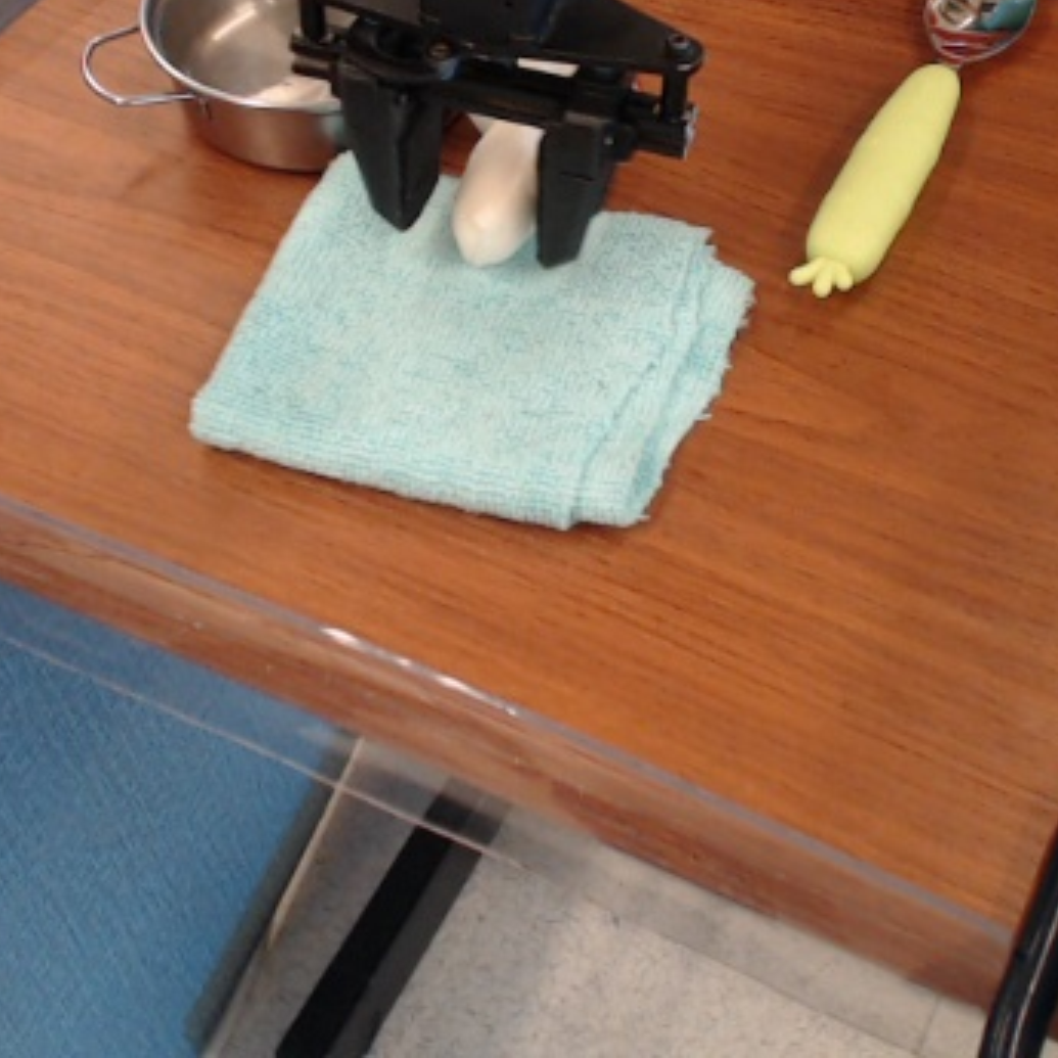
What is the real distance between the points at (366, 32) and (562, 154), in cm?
5.7
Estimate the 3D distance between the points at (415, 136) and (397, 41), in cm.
2.9
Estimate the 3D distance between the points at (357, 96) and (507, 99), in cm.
3.6
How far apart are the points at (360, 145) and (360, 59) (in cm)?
2.4
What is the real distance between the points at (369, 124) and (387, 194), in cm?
2.3
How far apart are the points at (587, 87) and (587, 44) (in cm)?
1.1
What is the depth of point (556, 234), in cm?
46.2
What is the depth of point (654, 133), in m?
0.44
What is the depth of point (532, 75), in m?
0.45
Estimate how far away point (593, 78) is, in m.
0.44
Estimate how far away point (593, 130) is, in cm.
43.6
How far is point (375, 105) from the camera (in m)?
0.45
